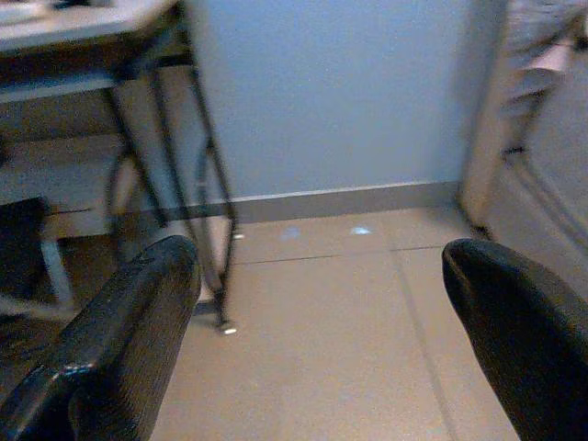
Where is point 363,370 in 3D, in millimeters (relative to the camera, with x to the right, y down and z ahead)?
(147, 333, 808)

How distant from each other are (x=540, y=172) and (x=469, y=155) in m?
0.283

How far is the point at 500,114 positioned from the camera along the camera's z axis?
0.857m

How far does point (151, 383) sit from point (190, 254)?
0.109 ft

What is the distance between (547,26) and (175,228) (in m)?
1.005

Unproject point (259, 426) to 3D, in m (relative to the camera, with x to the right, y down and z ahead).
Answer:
(-0.073, 0.425, 0.755)

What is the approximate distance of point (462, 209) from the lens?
1.143 m

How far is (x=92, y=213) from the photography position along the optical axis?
2.647ft

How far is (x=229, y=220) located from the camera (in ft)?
3.720

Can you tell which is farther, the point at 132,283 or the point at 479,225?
the point at 479,225

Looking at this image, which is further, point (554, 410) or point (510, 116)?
point (510, 116)

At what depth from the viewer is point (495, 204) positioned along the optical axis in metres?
0.955

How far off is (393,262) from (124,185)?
2.351 feet

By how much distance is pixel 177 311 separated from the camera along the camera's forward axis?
85 mm

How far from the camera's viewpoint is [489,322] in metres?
0.081

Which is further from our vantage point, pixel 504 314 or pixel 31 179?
pixel 31 179

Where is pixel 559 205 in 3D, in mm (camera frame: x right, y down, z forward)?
(517, -23, 733)

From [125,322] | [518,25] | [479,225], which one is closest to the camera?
[125,322]

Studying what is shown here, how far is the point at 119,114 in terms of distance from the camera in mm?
894

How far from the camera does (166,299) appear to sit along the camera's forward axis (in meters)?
0.077

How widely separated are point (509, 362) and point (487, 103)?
98.7cm

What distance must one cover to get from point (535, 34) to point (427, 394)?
28.53 inches

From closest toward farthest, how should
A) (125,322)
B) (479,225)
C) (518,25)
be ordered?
(125,322), (518,25), (479,225)
